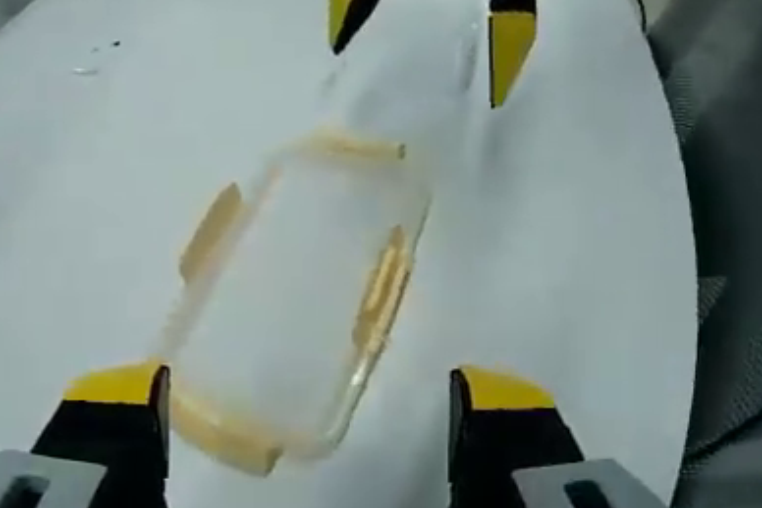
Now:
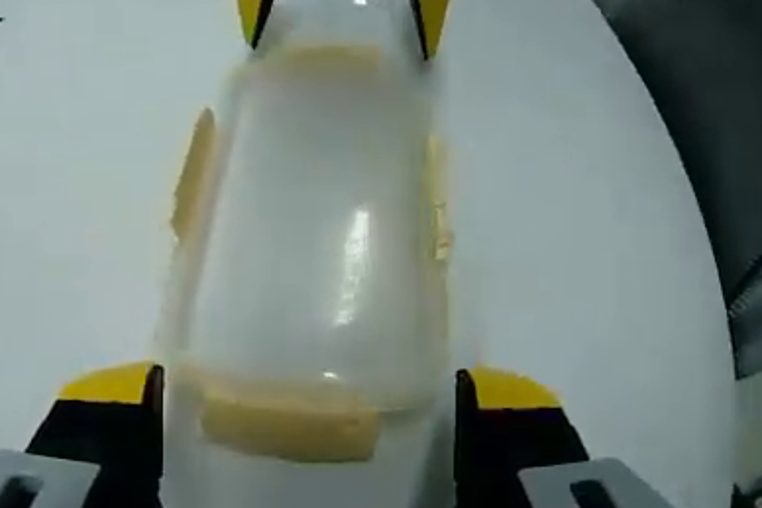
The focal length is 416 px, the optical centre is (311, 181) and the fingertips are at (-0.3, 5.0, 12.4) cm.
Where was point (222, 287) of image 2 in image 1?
[209, 327]
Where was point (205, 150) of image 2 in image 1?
[225, 215]
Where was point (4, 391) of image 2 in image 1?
[48, 357]
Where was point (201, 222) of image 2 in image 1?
[209, 271]
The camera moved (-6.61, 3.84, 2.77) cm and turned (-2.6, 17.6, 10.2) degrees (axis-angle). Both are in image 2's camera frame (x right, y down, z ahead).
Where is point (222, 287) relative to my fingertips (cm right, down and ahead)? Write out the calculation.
Same point in image 1: (209, 327)
Lens distortion: small
Without the rotation = (209, 327) rotated by (2.6, -17.6, -10.2) degrees = (92, 352)
Parallax in x = 92 - 222 = -130 px
Pixels from centre = 92 - 311 = -219 px
Depth = (focal length * move right - pixels from centre * move ahead) / parallax = (416 * (-6.61) - (-219) * 2.77) / (-130) = (-2749.76 - (-606.63)) / (-130) = -2143.13 / (-130) = 16.5 cm
Right of the camera ≈ -3.6 cm
Down from the camera ≈ 4.4 cm
Offset = (right, down, depth) - fingertips = (-3.6, 4.4, 16.5) - (-0.3, 5.0, 12.4) = (-3.3, -0.6, 4.1) cm
Between the fingers? no
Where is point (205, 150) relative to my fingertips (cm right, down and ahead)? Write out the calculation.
Same point in image 1: (225, 215)
Lens distortion: small
Without the rotation = (225, 215) rotated by (2.6, -17.6, -10.2) degrees = (86, 228)
Parallax in x = 86 - 205 = -119 px
Pixels from centre = 86 - 311 = -225 px
Depth = (focal length * move right - pixels from centre * move ahead) / parallax = (416 * (-6.61) - (-225) * 2.77) / (-119) = (-2749.76 - (-623.25)) / (-119) = -2126.51 / (-119) = 17.9 cm
Right of the camera ≈ -4.7 cm
Down from the camera ≈ -1.4 cm
Offset = (right, down, depth) - fingertips = (-4.7, -1.4, 17.9) - (-0.3, 5.0, 12.4) = (-4.4, -6.4, 5.5) cm
Between the fingers? no
